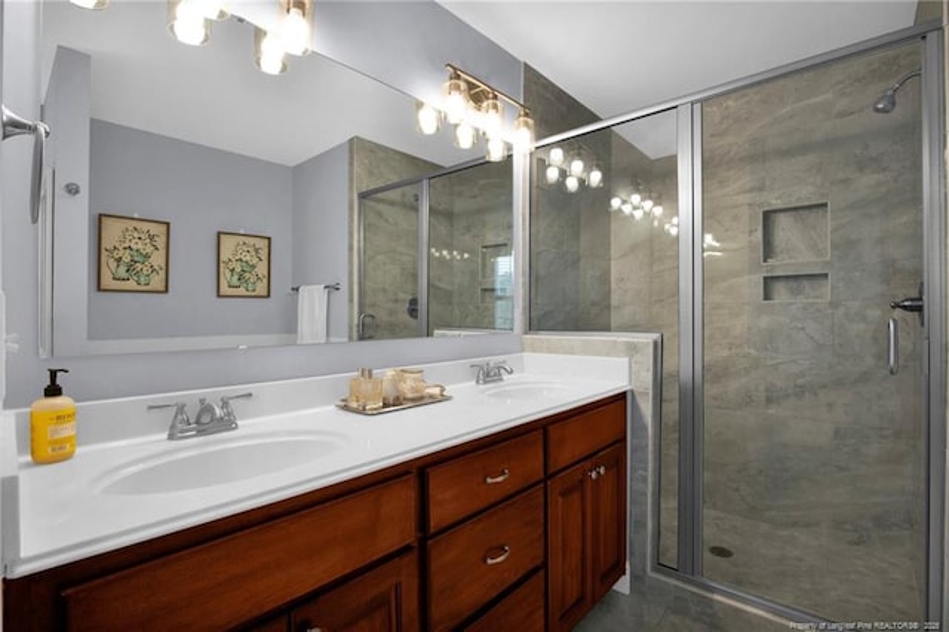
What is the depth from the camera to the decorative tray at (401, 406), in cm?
146.3
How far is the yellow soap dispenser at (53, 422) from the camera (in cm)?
91.4
